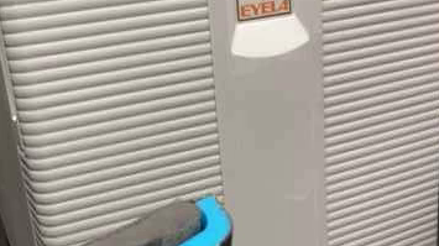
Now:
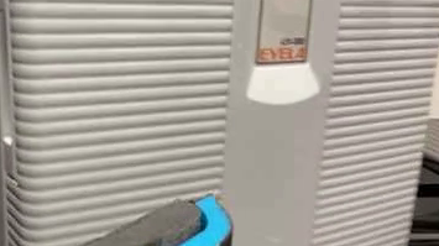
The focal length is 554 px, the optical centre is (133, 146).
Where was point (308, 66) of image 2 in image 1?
[294, 16]
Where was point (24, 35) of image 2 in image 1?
[9, 22]
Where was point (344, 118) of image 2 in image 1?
[343, 63]
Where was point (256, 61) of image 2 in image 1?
[238, 18]
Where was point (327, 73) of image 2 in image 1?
[315, 21]
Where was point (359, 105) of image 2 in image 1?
[358, 50]
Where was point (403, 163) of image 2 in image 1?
[419, 104]
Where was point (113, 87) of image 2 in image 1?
[97, 58]
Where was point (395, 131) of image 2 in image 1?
[404, 72]
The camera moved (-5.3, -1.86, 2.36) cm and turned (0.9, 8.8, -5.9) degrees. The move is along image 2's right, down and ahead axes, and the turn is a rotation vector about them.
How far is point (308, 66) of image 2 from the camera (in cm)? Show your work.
Same point in image 1: (294, 16)
Lens distortion: small
With the camera's turn undone = (294, 16) rotated by (-0.9, -8.8, 5.9) degrees = (216, 42)
Parallax in x = 216 - 308 = -92 px
Pixels from centre = 216 - 133 = 83 px
Depth = (focal length * move right - pixels from centre * move ahead) / parallax = (554 * (-5.3) - 83 * 2.36) / (-92) = (-2936.2 - 195.88) / (-92) = -3132.08 / (-92) = 34.0 cm
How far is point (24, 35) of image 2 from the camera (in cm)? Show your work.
Same point in image 1: (9, 22)
Lens distortion: small
With the camera's turn undone = (9, 22) rotated by (-0.9, -8.8, 5.9) degrees = (-70, 9)
Parallax in x = -70 - 24 = -94 px
Pixels from centre = -70 - 133 = -203 px
Depth = (focal length * move right - pixels from centre * move ahead) / parallax = (554 * (-5.3) - (-203) * 2.36) / (-94) = (-2936.2 - (-479.08)) / (-94) = -2457.12 / (-94) = 26.1 cm
